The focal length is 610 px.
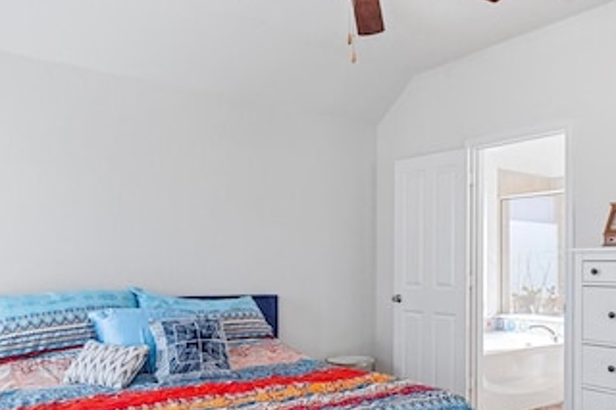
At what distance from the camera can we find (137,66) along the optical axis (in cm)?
423

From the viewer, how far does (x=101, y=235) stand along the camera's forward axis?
411cm

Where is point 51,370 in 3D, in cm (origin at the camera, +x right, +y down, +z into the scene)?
(-126, 83, 320)

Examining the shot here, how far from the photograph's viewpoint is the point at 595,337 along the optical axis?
2.85 meters

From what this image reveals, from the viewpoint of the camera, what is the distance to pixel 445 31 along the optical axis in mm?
4106

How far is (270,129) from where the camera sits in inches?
191

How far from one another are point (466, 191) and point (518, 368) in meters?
1.53

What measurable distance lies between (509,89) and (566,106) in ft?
1.64

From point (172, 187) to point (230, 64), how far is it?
3.05 ft

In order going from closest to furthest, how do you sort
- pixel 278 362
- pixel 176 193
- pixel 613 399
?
pixel 613 399, pixel 278 362, pixel 176 193

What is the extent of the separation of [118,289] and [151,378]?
1.08m

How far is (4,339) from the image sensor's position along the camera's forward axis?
3362mm

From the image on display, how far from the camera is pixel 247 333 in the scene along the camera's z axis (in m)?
3.99

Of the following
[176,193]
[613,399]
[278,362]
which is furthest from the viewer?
[176,193]

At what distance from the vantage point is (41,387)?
9.65ft

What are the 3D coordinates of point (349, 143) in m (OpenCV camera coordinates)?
(0.37, -0.51, 5.21)

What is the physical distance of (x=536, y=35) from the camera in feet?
13.0

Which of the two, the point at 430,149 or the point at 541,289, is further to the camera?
the point at 541,289

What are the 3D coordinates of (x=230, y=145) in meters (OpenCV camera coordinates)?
(-0.55, -0.42, 4.66)

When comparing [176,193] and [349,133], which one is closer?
[176,193]

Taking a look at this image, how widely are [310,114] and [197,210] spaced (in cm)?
125

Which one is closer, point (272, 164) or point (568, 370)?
point (568, 370)

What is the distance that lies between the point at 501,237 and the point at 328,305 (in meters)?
2.19
